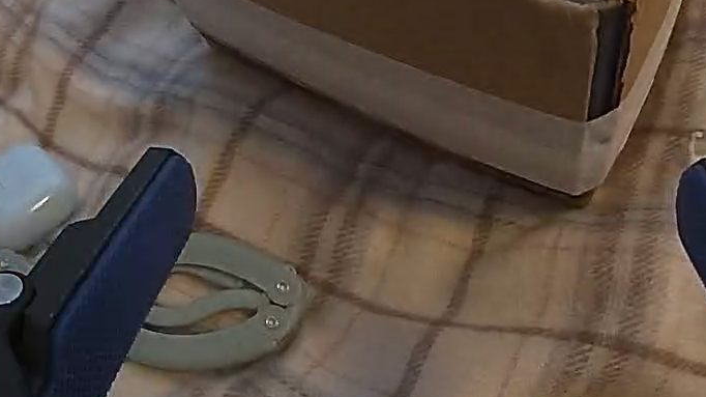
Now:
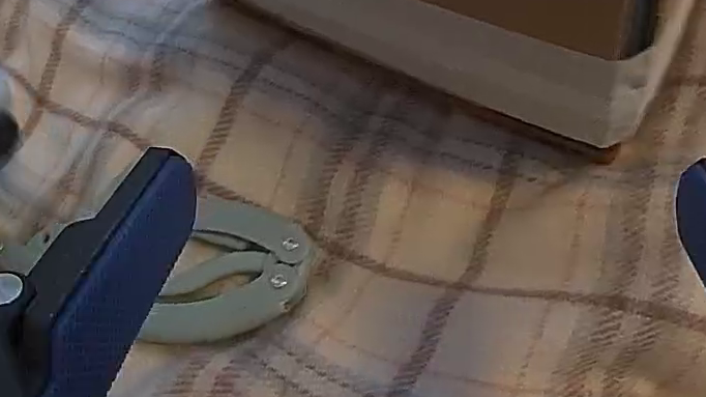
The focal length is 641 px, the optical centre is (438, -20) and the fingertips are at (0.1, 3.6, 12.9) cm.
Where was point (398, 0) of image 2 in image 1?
[384, 61]
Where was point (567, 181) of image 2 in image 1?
[542, 225]
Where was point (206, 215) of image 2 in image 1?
[202, 251]
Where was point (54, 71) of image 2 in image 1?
[58, 113]
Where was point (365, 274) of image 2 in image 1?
[354, 310]
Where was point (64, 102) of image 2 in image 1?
[69, 144]
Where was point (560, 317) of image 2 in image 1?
[533, 350]
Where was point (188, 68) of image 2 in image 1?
[187, 115]
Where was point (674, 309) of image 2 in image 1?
[640, 344]
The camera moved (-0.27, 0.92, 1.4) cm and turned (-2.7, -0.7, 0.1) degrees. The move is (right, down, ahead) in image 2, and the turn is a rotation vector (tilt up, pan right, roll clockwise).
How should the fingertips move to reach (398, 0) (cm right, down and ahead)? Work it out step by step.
In image 1: (384, 61)
Lens distortion: small
Corrected for the turn = (384, 61) rotated by (2.7, 0.7, -0.1) degrees = (392, 30)
Shift in y = 30 - 0 = 30 px
Pixels from centre = 30 - (-20) = 50 px
Depth = (focal length * move down - pixels from centre * move ahead) / shift = (641 * 0.92 - 50 * 1.4) / 30 = (589.72 - 70) / 30 = 519.72 / 30 = 17.3 cm
Right of the camera = (x - centre x) * depth / focal length = (398 - 438) * 17.3 / 641 = -1.1 cm
Down from the camera = (y - centre y) * depth / focal length = (0 - (-20)) * 17.3 / 641 = 0.5 cm
From the fingertips = (right, down, depth) - fingertips = (-1.1, 0.5, 17.3) - (0.1, 3.6, 12.9) = (-1.2, -3.1, 4.4) cm
Would the fingertips close on that exact spot? no
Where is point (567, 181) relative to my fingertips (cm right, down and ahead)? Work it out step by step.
In image 1: (542, 225)
Lens distortion: large, but it has little effect on this depth
Corrected for the turn = (542, 225) rotated by (2.7, 0.7, -0.1) degrees = (549, 191)
Shift in x = 549 - 567 = -18 px
Pixels from centre = 549 - 438 = 111 px
Depth = (focal length * move right - pixels from centre * move ahead) / shift = (641 * (-0.27) - 111 * 1.4) / (-18) = (-173.07 - 155.4) / (-18) = -328.47 / (-18) = 18.2 cm
Right of the camera ~ 3.9 cm
Down from the camera ~ 6.0 cm
From the fingertips = (right, down, depth) - fingertips = (3.9, 6.0, 18.2) - (0.1, 3.6, 12.9) = (3.8, 2.4, 5.3) cm
Would the fingertips close on that exact spot? no
